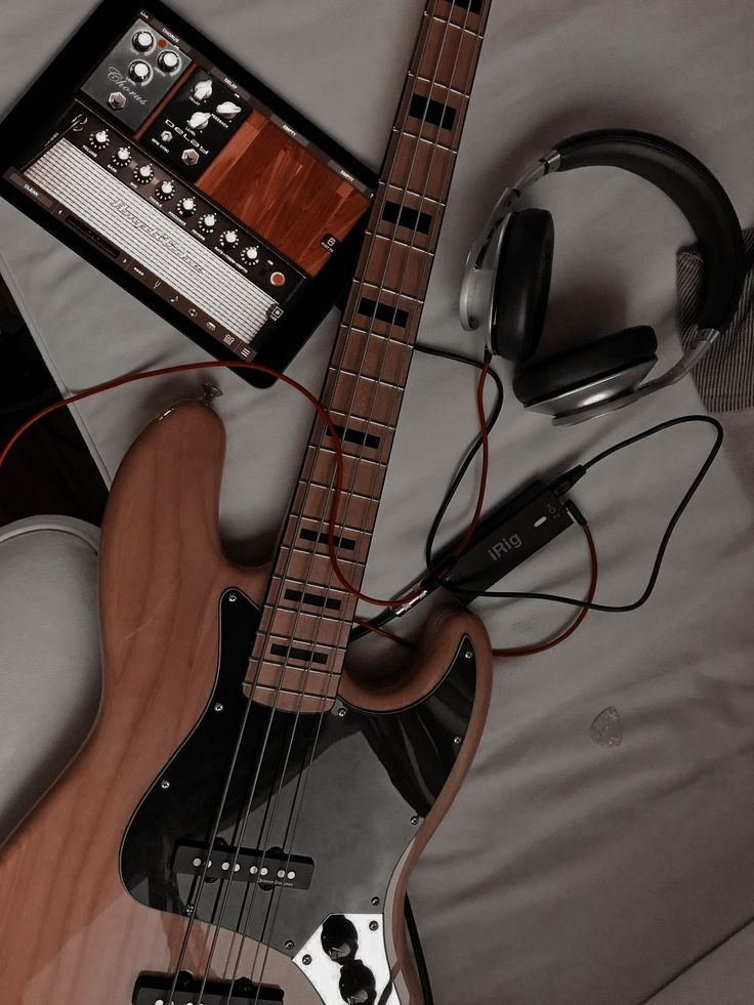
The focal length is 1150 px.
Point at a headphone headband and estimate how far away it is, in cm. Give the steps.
Pixel: (684, 197)
Edges: (604, 129), (742, 285)
Apparent size = √((742 - 604)² + (285 - 129)²) = 208 px
Physical size ≈ 14.3 cm
Distance = focal length · physical size / apparent size = 1150 · 14.3 / 208 = 79.1 cm
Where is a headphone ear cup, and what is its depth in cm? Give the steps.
Pixel: (521, 284)
Edges: (511, 359), (533, 209)
Apparent size = √((533 - 511)² + (359 - 209)²) = 152 px
Physical size ≈ 9.8 cm
Distance = focal length · physical size / apparent size = 1150 · 9.8 / 152 = 74.1 cm
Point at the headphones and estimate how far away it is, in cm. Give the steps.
Pixel: (530, 266)
Edges: (513, 391), (702, 164)
Apparent size = √((702 - 513)² + (391 - 164)²) = 295 px
Physical size ≈ 19.9 cm
Distance = focal length · physical size / apparent size = 1150 · 19.9 / 295 = 77.6 cm
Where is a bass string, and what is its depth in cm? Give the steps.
Pixel: (311, 560)
Edges: (240, 955), (426, 37)
Apparent size = √((426 - 240)² + (955 - 37)²) = 937 px
Physical size ≈ 62.8 cm
Distance = focal length · physical size / apparent size = 1150 · 62.8 / 937 = 77.1 cm
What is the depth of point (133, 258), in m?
0.79
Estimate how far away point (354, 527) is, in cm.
77.7
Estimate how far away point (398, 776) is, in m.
0.78
